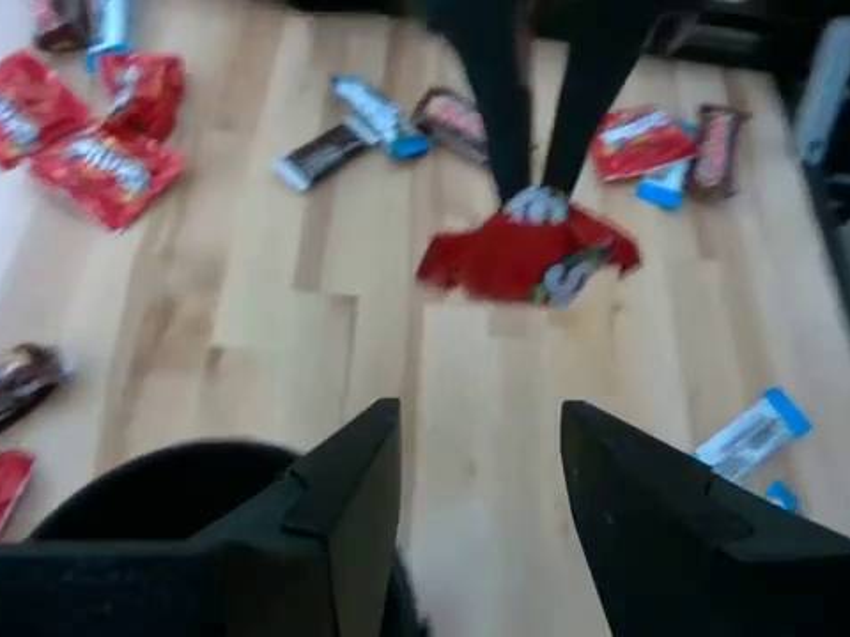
Q: What is the depth of the round black plastic cup relative to the red pack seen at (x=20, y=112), as seen from the camera: closer or farther?
[1] closer
[2] farther
A: 1
Q: Camera stays still; the round black plastic cup moves. Right or left to be horizontally centred?
[1] right
[2] left
A: 1
Q: The round black plastic cup remains still. In the picture, must the shiny red candy packet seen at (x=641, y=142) travel down or up to get to it?
[1] up
[2] down
A: 2
Q: Given that the round black plastic cup won't move, must the red pack go left or right to reach it?
[1] right
[2] left
A: 1
Q: Sideways direction to move the gripper away from the shiny red candy packet?
[1] left
[2] right
A: 1
Q: With respect to the picture, does the red pack head down or up to reach the round black plastic cup?
[1] down
[2] up
A: 1
Q: If someone dragged the shiny red candy packet to the round black plastic cup, would that drag bring the object closer to the camera or farther from it?
[1] closer
[2] farther
A: 1
